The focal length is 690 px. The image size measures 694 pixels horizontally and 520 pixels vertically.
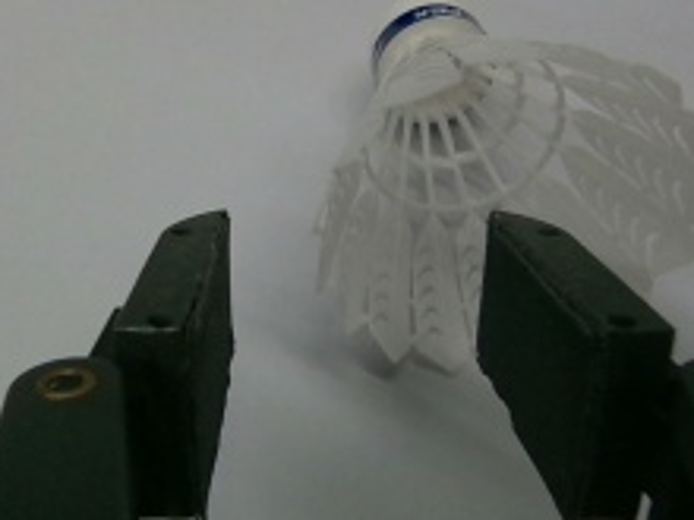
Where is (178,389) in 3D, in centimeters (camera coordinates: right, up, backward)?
(-1.8, -1.3, -7.1)

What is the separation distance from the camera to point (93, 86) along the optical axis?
0.168 metres

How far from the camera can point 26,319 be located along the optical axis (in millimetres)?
138

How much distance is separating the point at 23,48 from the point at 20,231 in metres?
0.058

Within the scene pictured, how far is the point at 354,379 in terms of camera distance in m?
0.132

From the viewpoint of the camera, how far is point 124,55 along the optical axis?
0.174m

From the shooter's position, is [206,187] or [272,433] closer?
[272,433]

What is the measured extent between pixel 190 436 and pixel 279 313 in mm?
67

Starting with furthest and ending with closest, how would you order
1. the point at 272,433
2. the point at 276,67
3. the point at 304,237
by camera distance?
the point at 276,67 → the point at 304,237 → the point at 272,433

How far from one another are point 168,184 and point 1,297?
43 mm

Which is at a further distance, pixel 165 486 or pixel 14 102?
pixel 14 102

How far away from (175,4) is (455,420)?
13.1 centimetres

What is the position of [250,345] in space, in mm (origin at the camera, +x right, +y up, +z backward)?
(-19, -17, -136)

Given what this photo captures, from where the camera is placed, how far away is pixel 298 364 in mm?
134

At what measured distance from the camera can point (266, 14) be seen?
0.590ft

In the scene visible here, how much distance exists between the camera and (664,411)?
2.77 inches

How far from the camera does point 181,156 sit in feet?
0.518

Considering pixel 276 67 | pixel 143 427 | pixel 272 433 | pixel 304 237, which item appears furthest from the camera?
pixel 276 67

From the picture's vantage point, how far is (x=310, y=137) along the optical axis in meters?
0.160

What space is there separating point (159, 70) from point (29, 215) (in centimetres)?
5.0

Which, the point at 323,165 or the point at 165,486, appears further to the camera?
the point at 323,165

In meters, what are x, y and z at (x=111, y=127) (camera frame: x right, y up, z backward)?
(-0.057, 0.032, -0.162)

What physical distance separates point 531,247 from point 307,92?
0.314ft
